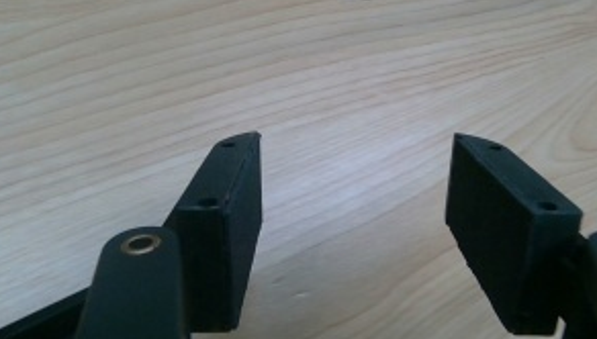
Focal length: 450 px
Question: Depth reading at pixel (x=330, y=192)?
Answer: ~14.4 centimetres

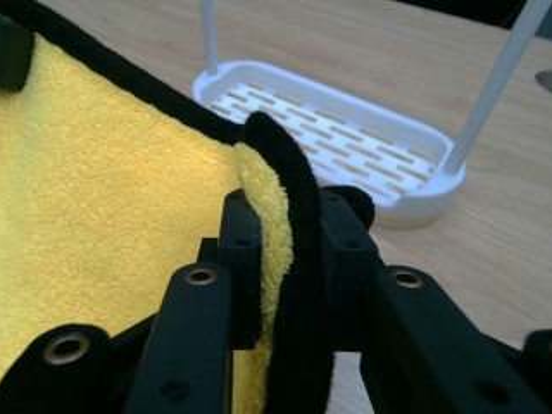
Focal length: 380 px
Question: Depth reading at pixel (x=71, y=33)?
Answer: ~12.6 centimetres

